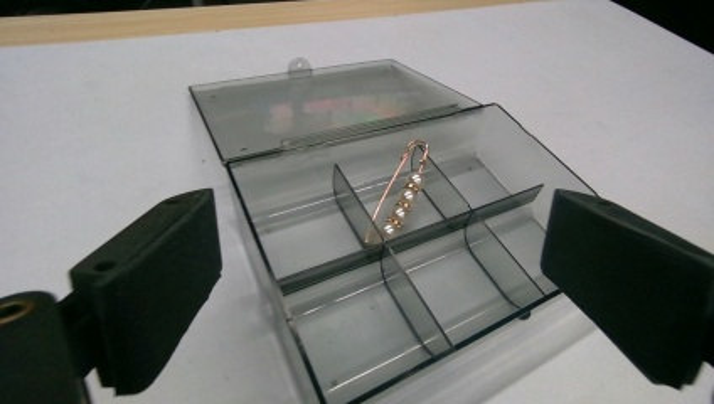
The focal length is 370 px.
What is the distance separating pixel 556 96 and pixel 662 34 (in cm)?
31.4

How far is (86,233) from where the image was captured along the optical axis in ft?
0.635

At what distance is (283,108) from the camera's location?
28.1cm

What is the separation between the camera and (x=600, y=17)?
20.10 inches

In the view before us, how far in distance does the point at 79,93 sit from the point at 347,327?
255mm

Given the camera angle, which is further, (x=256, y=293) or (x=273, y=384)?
(x=256, y=293)

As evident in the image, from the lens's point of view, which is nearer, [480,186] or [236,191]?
[236,191]

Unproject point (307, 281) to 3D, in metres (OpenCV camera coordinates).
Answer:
(-0.024, 0.039, 0.179)

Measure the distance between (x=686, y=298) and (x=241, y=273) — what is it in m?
0.176

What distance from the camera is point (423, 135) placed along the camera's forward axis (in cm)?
24.3

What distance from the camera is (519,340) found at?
18.8 cm

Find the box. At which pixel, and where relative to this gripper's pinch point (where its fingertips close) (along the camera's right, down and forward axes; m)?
(379, 278), offset (0.002, 0.039, 0.086)

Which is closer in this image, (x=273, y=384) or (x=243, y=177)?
(x=273, y=384)

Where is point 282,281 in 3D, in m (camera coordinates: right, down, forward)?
(-0.034, 0.036, 0.166)

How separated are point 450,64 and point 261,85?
0.186 m

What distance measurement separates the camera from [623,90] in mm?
381

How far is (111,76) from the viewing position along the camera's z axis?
28.1 cm

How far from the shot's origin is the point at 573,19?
491 millimetres
